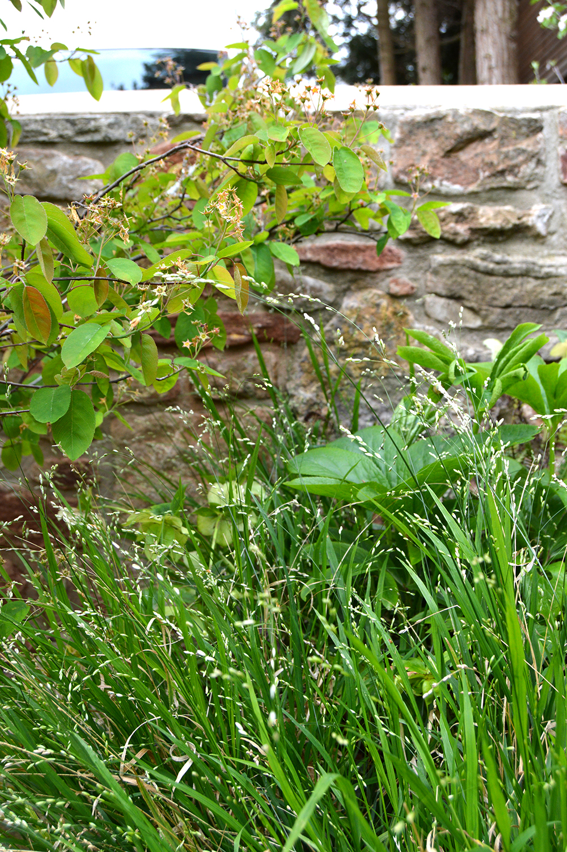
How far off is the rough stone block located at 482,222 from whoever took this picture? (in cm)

145.6 cm

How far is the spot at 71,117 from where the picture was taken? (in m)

1.439 m

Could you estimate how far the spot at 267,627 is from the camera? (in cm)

93.9 cm

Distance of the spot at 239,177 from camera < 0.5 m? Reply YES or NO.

NO

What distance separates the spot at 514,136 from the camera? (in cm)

145.7 cm

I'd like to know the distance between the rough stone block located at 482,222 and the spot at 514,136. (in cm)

18.5 cm

